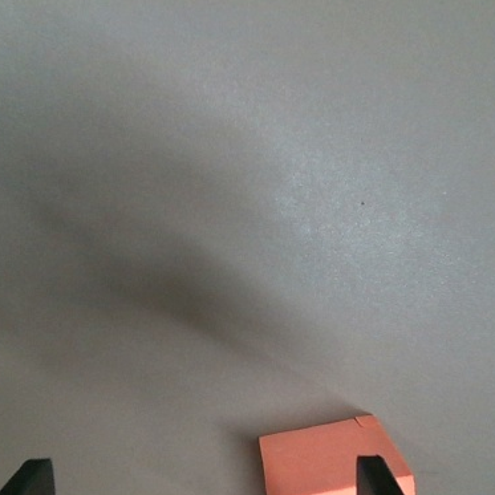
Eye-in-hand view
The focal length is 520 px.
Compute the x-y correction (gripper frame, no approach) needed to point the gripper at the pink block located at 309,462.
Move 4.4 cm right and 3.4 cm down.
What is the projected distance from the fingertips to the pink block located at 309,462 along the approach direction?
Estimated 7.0 cm.
